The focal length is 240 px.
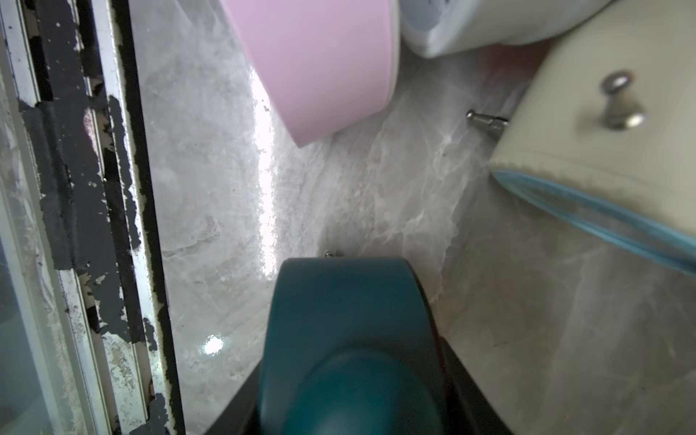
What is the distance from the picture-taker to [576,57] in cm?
7.4

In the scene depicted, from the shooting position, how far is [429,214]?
136 millimetres

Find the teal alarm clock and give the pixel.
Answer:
(346, 301)

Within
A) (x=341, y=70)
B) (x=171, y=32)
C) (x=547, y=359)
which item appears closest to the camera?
(x=341, y=70)

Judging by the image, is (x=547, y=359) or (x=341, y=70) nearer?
(x=341, y=70)

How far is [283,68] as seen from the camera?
0.056 m

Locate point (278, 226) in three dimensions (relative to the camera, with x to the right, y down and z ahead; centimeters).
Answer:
(-3.9, 0.5, 14.2)

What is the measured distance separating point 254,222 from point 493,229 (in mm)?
136

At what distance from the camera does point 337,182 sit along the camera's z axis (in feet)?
0.443

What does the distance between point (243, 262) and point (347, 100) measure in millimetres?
115

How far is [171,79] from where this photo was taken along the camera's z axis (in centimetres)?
12.8

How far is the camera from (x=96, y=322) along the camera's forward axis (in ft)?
0.534

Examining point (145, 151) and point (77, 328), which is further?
point (77, 328)

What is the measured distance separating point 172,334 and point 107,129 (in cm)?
12.1

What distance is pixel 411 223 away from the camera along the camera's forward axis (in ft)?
0.452

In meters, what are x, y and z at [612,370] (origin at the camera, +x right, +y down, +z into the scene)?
(0.165, 0.089, 0.151)

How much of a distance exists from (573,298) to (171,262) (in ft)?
0.792

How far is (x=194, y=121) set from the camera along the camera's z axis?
132 millimetres
